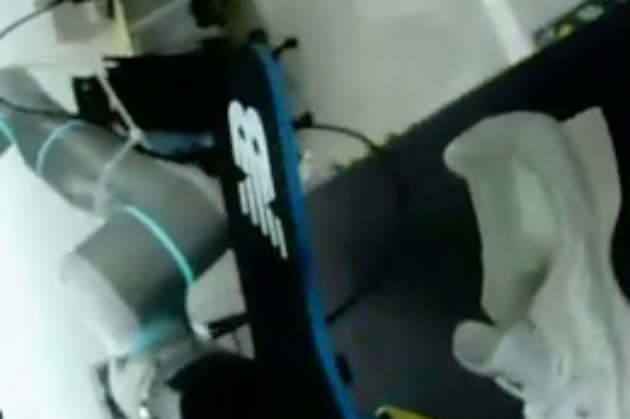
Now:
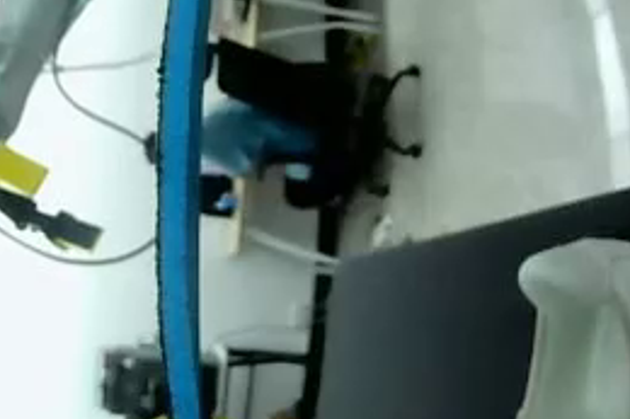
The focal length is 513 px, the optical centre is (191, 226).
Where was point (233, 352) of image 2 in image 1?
[213, 325]
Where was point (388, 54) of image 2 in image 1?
[257, 4]
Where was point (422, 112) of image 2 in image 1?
[309, 48]
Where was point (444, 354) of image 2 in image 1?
[409, 244]
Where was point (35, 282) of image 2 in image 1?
[5, 330]
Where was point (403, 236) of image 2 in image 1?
[327, 162]
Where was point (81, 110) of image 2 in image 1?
out of view
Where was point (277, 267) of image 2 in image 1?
hidden
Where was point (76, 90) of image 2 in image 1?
out of view
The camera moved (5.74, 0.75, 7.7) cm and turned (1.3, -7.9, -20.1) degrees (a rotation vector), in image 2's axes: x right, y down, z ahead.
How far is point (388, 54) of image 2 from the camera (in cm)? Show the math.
In image 1: (257, 4)
Lens distortion: too large to triangulate
Depth by eye ≈ 249.5 cm
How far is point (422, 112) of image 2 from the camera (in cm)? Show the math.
In image 1: (309, 48)
Lens distortion: too large to triangulate
Depth by eye ≈ 210.4 cm
